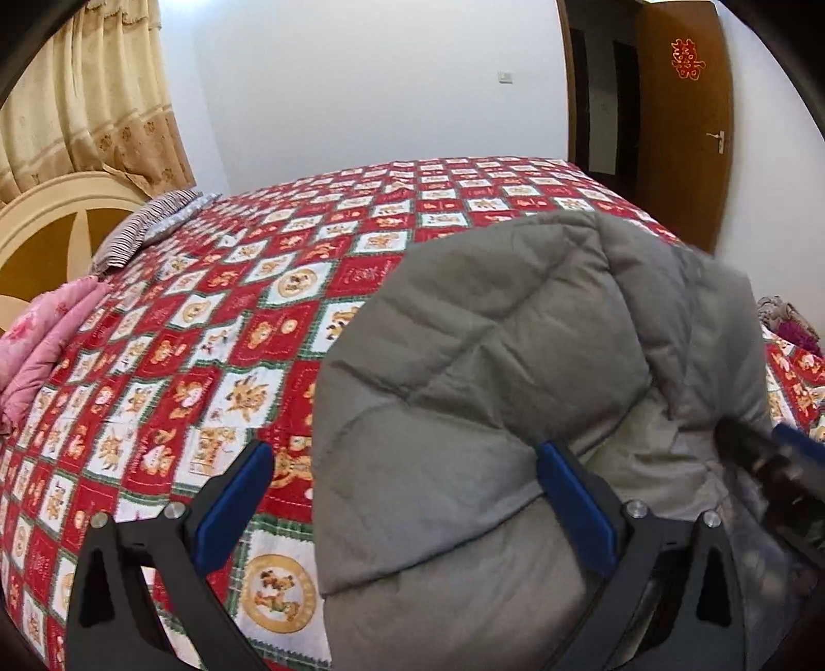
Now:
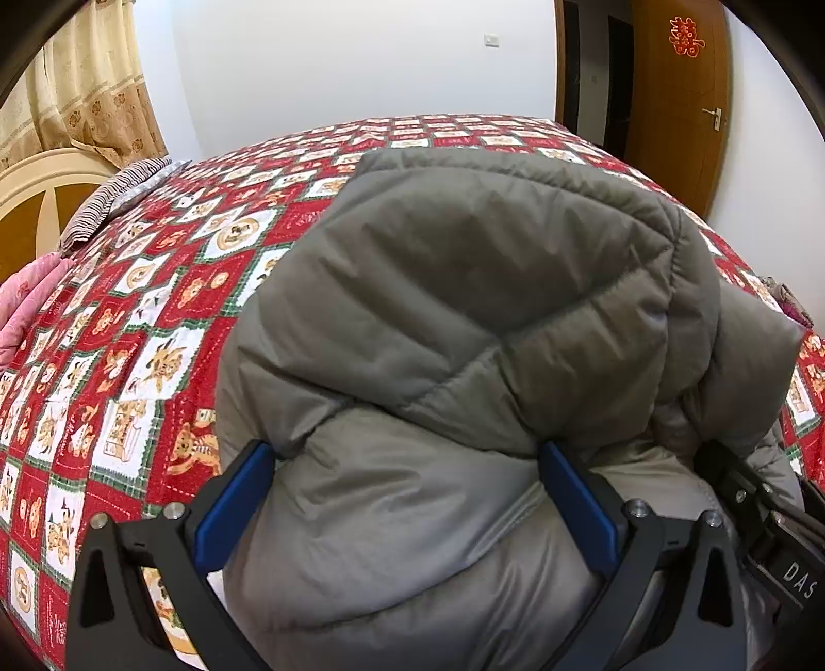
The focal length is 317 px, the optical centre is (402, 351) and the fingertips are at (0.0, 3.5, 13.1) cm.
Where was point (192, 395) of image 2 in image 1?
[284, 424]
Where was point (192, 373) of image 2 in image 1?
[280, 407]
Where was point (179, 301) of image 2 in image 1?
[249, 342]
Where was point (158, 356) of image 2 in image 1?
[238, 390]
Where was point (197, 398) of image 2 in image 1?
[290, 427]
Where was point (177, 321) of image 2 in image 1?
[253, 361]
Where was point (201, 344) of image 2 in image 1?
[283, 382]
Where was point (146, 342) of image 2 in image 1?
[222, 377]
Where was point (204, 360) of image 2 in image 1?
[290, 396]
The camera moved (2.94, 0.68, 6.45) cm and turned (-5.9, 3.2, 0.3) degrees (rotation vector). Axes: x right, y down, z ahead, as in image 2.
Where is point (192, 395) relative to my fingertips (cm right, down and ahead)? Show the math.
Match in image 1: (284, 424)
Lens distortion: too large to triangulate
Depth by eye ≈ 17.4 cm
Right of the camera ≈ -13.9 cm
Down from the camera ≈ 2.9 cm
From the fingertips = (right, down, depth) − fingertips = (-13.9, 2.9, 17.4) − (0.0, 3.5, 13.1) = (-13.9, -0.6, 4.3) cm
Between the fingers? no
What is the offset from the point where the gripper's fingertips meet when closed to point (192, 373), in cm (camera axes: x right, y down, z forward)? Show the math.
Match in image 1: (280, 407)
Lens distortion: too large to triangulate
Depth by eye ≈ 18.7 cm
Right of the camera ≈ -14.9 cm
Down from the camera ≈ 1.5 cm
From the fingertips = (right, down, depth) − fingertips = (-14.9, 1.5, 18.7) − (0.0, 3.5, 13.1) = (-14.9, -2.0, 5.6) cm
Between the fingers? no
